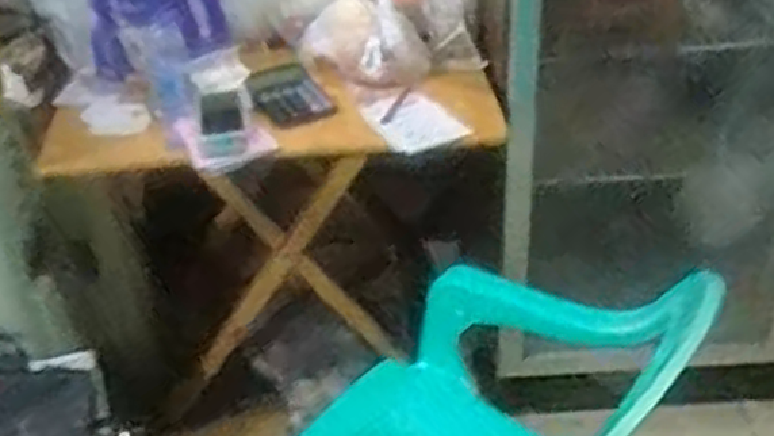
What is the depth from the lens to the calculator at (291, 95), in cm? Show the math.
Edges: (253, 107), (322, 88)
Physical size parallel to the image plane: about 12.1 cm
Size in the image = sqrt((322 - 253)^2 + (107 - 88)^2) = 72 px
Focal length: about 990 px
Distance from the camera = focal length * physical size / size in the image = 990 * 12.1 / 72 = 166.4 cm
